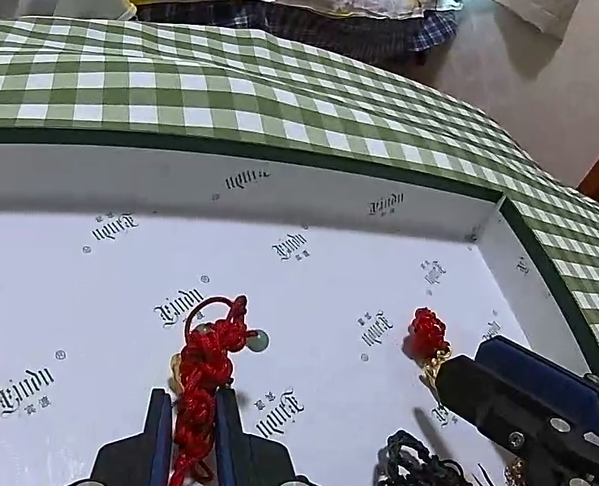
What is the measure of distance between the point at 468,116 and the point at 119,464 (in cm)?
52.9

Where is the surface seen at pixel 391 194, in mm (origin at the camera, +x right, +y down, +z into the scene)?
(44, -23, 215)

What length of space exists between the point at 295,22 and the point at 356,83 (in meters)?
0.279

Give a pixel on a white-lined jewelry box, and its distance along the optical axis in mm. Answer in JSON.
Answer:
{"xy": [163, 159], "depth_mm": 164}

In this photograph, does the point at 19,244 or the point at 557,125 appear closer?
the point at 19,244

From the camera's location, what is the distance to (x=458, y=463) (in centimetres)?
15.1

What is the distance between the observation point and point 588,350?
188 mm

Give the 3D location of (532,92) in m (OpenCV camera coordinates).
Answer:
(0.840, -0.530, 1.429)

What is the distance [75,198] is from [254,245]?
0.072m

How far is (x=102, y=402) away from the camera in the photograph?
0.117 meters

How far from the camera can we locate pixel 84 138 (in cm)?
14.7

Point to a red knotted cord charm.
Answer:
(205,377)

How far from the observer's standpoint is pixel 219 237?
0.181m

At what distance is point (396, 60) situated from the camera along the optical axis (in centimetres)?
124.2

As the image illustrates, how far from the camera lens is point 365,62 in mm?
1022

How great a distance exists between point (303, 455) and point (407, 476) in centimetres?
3.5

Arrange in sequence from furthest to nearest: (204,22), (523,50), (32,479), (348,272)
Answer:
(523,50), (204,22), (348,272), (32,479)

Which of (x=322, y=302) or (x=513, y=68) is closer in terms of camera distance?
(x=322, y=302)

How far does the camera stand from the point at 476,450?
0.159 metres
